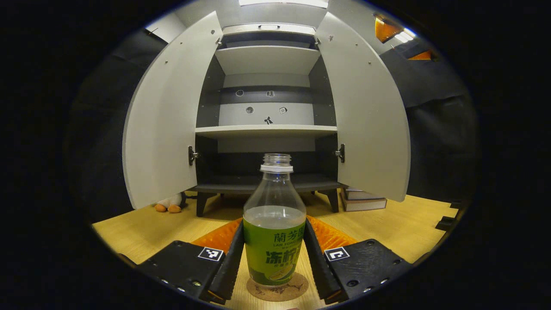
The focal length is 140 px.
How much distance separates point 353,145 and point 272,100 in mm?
475

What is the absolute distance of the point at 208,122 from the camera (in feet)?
1.62

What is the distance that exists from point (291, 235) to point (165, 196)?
27.0cm

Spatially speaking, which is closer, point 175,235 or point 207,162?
point 175,235

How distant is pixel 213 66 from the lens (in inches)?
16.73

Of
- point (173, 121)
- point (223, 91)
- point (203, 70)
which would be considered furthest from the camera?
point (223, 91)

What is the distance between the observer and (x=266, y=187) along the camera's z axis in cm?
12.1

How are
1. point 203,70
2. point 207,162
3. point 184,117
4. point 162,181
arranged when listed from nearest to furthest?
1. point 162,181
2. point 184,117
3. point 203,70
4. point 207,162

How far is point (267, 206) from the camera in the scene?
0.11 m

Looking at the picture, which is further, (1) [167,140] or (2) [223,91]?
(2) [223,91]

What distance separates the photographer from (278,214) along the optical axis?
105mm

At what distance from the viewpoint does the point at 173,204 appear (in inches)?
14.62

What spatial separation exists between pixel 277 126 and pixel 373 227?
44.8 cm

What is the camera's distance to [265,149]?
0.63 metres

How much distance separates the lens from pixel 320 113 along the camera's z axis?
22.00 inches

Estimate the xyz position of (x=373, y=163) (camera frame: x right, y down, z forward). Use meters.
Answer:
(0.221, 0.018, 0.252)

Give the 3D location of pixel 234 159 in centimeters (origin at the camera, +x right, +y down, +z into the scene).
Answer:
(-18.8, 1.1, 62.3)

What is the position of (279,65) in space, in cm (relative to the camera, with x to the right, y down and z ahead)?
(2.1, -53.0, 55.5)

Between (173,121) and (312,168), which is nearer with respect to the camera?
(173,121)

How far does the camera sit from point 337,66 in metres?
0.32

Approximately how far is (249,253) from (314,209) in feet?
1.34

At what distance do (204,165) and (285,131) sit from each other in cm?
30.9

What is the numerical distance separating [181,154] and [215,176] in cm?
27.3
